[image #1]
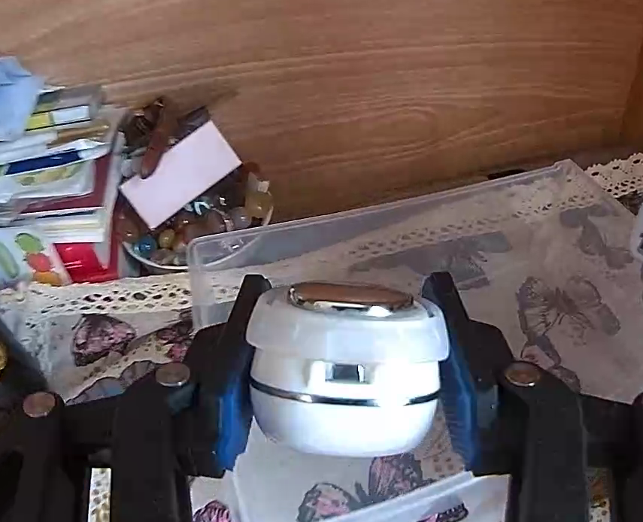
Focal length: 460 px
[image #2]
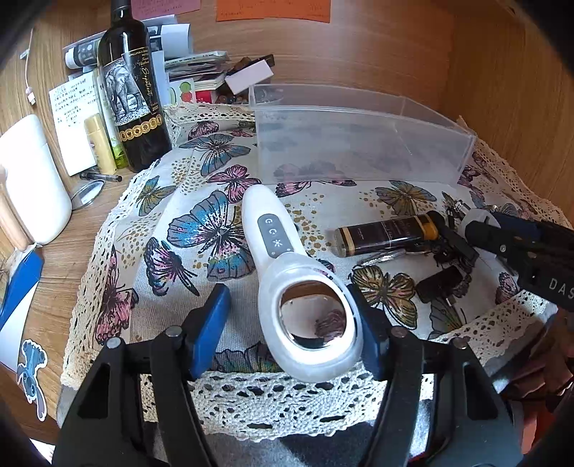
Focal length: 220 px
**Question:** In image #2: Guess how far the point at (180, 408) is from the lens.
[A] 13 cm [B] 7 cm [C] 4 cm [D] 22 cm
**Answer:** [C]

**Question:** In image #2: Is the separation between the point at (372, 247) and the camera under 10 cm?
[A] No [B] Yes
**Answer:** [A]

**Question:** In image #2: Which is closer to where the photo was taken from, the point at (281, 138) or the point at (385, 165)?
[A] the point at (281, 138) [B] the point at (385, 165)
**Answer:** [A]

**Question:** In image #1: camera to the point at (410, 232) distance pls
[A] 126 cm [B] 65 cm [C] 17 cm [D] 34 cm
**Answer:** [D]

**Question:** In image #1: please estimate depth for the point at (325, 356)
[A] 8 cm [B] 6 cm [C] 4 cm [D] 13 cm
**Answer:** [A]

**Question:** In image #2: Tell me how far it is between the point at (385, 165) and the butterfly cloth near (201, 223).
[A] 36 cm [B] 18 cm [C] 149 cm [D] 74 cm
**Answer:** [B]

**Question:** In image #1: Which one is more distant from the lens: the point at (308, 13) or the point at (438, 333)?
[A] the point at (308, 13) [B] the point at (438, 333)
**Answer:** [A]

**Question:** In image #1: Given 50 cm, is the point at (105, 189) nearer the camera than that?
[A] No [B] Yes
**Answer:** [B]

